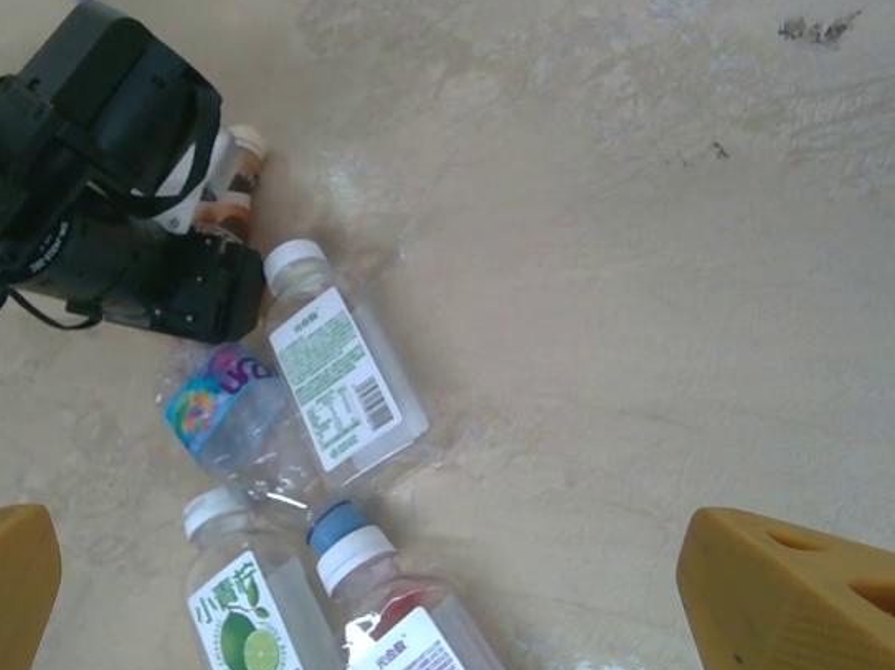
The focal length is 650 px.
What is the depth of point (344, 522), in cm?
34.5
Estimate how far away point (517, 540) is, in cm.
32.4
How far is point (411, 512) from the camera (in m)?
0.36
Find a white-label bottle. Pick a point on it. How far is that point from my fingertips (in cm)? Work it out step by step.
Where the fingertips would meet: at (367, 537), depth: about 9.4 cm
White-label bottle: at (255, 608), depth: about 34.1 cm
Forward = object depth - fingertip depth = 34.1 - 9.4 = 24.7 cm
Right of the fingertips: about -5.7 cm
Down from the fingertips: about 12.7 cm
Straight-line distance = sqrt(forward^2 + right^2 + down^2) = sqrt(24.7^2 + (-5.7)^2 + 12.7^2) = 28.4 cm
